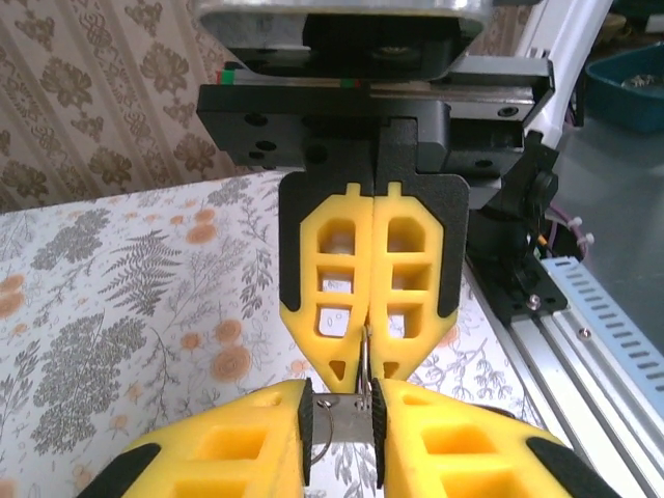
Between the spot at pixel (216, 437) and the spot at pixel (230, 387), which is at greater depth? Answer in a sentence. The spot at pixel (230, 387), it's more distant.
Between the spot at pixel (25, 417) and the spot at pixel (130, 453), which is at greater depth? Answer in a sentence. The spot at pixel (25, 417), it's more distant.
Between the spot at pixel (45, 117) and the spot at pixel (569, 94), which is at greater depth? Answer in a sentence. The spot at pixel (45, 117), it's more distant.
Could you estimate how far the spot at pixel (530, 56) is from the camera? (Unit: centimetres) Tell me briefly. 33.8 cm or so.
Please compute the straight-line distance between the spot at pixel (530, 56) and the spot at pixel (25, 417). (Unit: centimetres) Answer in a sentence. They're about 54.8 cm apart.
